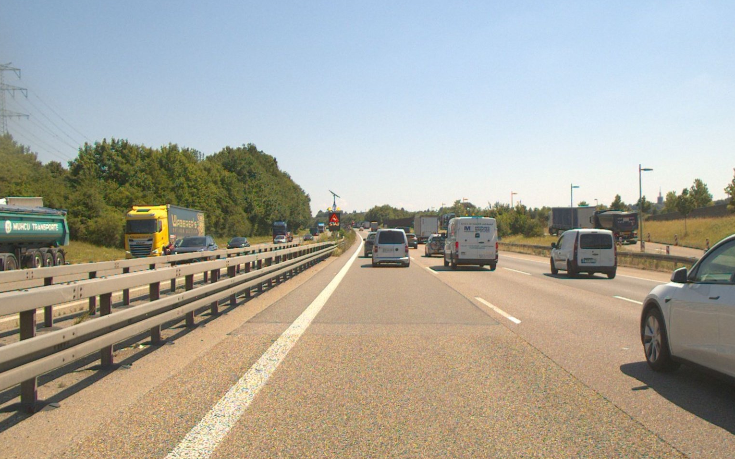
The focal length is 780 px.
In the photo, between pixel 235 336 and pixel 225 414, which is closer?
pixel 225 414

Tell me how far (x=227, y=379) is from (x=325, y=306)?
8.50m

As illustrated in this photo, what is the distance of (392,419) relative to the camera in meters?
6.53

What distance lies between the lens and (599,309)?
53.1ft

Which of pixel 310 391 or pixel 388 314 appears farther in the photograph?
pixel 388 314

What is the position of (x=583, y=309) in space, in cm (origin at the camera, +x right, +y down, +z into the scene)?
(454, 161, 1618)

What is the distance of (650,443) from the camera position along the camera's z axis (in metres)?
5.81

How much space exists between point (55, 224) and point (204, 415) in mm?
35453

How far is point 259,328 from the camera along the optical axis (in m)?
12.8

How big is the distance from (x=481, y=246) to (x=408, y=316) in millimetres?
18918

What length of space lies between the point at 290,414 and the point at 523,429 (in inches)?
78.3

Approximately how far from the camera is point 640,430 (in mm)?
6116

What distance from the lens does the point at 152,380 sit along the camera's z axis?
8283 mm

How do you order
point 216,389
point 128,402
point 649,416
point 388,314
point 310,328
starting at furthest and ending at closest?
point 388,314 → point 310,328 → point 216,389 → point 128,402 → point 649,416

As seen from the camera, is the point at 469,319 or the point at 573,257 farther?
the point at 573,257

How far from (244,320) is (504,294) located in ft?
27.4

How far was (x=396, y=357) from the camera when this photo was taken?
9.79m

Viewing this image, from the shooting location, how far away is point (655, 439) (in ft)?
19.4

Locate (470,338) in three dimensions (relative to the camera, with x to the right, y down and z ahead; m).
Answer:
(1.55, 1.56, 11.58)

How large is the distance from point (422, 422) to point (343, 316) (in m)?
8.21

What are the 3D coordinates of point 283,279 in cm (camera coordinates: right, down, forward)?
(-286, 164, 2652)

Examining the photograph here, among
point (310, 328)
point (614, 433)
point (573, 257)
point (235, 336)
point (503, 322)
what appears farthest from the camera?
point (573, 257)

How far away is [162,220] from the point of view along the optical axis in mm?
57970
